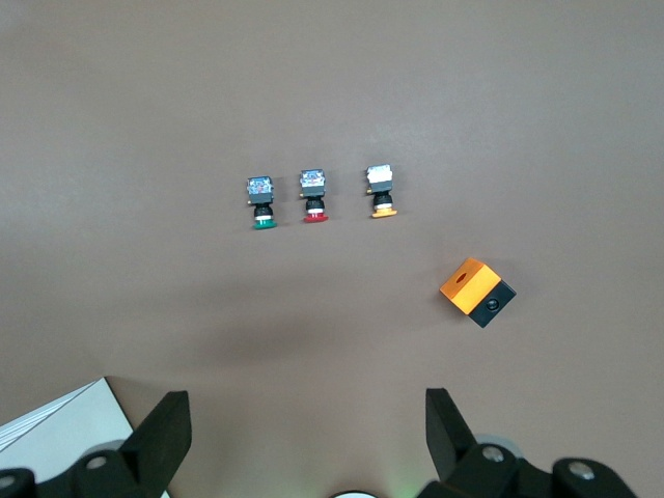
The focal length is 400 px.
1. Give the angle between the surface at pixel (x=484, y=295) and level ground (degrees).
1
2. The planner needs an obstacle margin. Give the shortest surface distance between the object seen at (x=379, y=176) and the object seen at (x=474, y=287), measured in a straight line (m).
0.13
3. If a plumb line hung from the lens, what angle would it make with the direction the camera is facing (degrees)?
8
